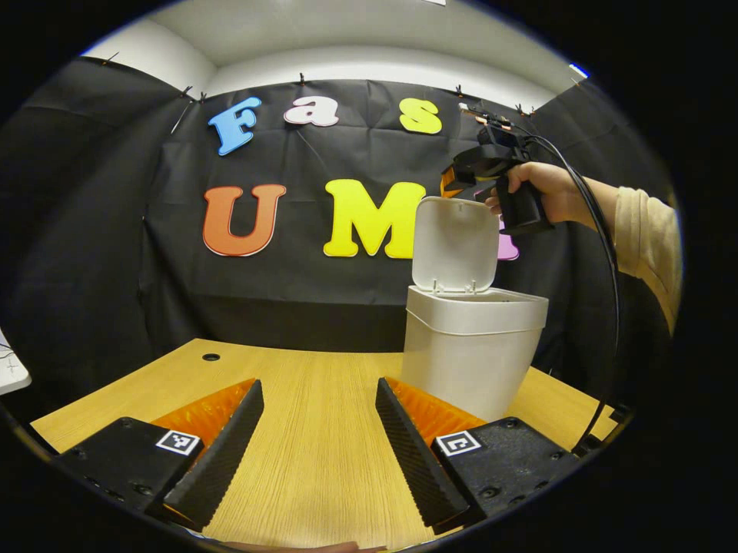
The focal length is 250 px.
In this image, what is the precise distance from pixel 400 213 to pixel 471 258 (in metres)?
0.379

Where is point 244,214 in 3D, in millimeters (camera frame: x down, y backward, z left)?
(-234, -700, 397)

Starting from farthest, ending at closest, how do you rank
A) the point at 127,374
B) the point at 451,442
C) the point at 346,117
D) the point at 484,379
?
the point at 346,117 > the point at 127,374 > the point at 484,379 > the point at 451,442

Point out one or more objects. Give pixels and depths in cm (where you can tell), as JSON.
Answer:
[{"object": "bin", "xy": [471, 346], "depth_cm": 27.0}, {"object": "raised lid", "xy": [454, 244], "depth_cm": 44.4}, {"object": "pale sleeve", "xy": [644, 234]}]

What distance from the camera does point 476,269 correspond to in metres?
0.456

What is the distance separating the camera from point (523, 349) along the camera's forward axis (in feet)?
0.904

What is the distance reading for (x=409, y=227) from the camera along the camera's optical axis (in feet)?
2.518

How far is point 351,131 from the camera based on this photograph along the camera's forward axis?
0.760 meters

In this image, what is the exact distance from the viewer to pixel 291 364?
57.0cm

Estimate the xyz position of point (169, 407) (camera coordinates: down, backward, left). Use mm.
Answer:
(270, -266, 340)

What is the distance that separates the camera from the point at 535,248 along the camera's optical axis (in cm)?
82.4

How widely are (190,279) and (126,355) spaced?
39.9cm

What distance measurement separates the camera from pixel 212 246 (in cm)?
66.8

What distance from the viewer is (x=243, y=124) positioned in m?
0.675

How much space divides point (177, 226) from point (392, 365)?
0.853 meters

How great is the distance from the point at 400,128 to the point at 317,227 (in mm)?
557

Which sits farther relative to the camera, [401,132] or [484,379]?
[401,132]

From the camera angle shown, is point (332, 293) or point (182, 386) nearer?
point (182, 386)
